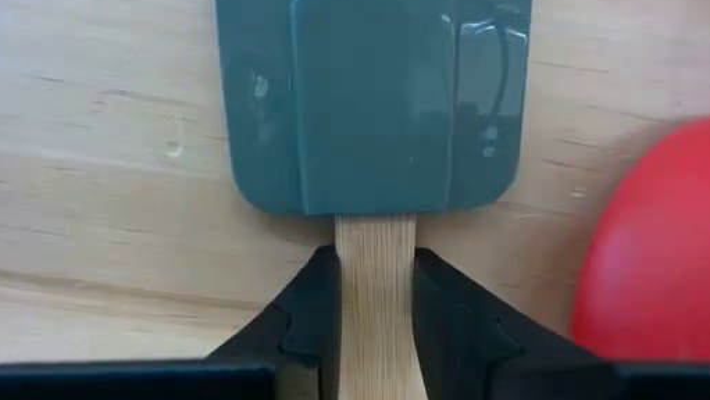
The point at x=410, y=378 and the point at x=699, y=393: which is further from the camera?
It's the point at x=410, y=378.

Compute the depth of the point at x=386, y=40 in camera coordinates.
81 mm or so.

For this image, determine the depth of the point at x=425, y=92.
The camera is 84 mm from the point at x=425, y=92.

Next, the distance between the point at x=386, y=40 and the point at x=316, y=214.
About 36 mm, straight-line.

What's the length of the vector from the point at x=699, y=393 to the point at x=425, y=92?
About 60 mm apart.

The point at x=650, y=10 is how far from the camera?
Estimated at 87 mm.

